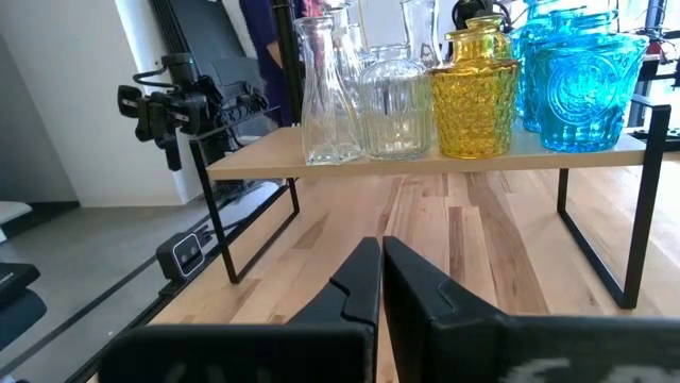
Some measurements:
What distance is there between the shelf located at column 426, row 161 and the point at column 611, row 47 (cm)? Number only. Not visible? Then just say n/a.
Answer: 15.4
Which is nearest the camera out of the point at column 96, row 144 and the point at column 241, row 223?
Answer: point at column 241, row 223
